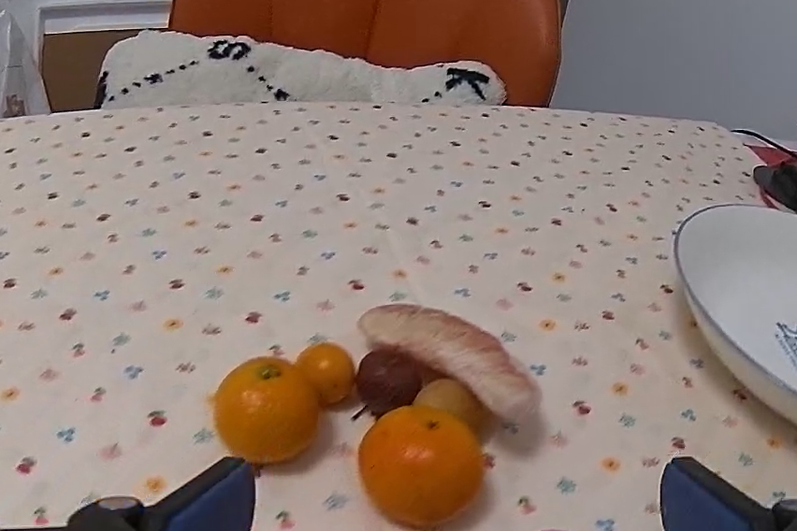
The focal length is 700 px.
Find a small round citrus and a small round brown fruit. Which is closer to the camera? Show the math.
Small round citrus: pixel (268, 409), depth ≈ 22.8 cm
Small round brown fruit: pixel (386, 383), depth ≈ 26.3 cm
Compare the depths: 22.8 < 26.3
Closer: small round citrus
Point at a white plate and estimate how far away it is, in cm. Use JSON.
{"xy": [772, 281], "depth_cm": 39.9}
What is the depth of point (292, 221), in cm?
37.5
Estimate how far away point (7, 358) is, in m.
0.252
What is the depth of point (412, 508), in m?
0.220
